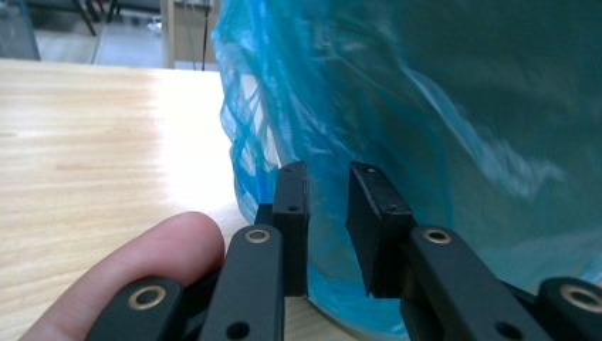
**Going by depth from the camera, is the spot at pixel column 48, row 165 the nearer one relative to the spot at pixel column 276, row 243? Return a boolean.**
false

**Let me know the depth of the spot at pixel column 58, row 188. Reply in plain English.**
Approximately 21.3 centimeters.

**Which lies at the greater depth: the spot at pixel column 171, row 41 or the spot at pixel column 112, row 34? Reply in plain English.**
It would be the spot at pixel column 112, row 34.

